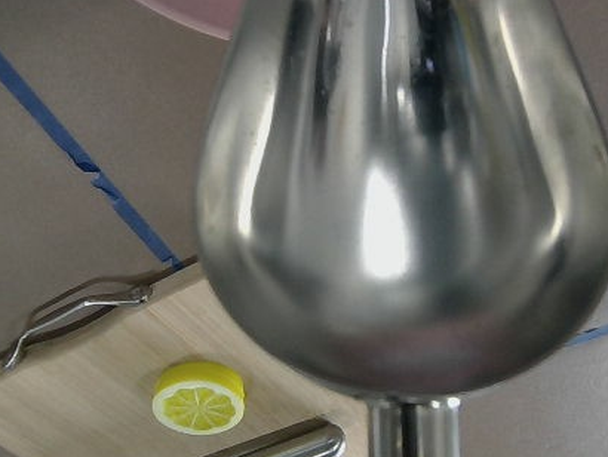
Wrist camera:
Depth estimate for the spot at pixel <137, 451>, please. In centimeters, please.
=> Around 52.3cm
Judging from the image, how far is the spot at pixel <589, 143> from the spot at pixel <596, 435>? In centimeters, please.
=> Around 49.9cm
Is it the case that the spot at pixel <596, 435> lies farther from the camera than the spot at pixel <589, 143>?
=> Yep
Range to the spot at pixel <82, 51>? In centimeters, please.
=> Around 33.4cm
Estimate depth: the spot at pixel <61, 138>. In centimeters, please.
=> Around 36.7cm
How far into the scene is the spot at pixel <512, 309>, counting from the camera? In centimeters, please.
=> Around 12.1cm
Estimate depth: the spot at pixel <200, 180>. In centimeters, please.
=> Around 14.2cm
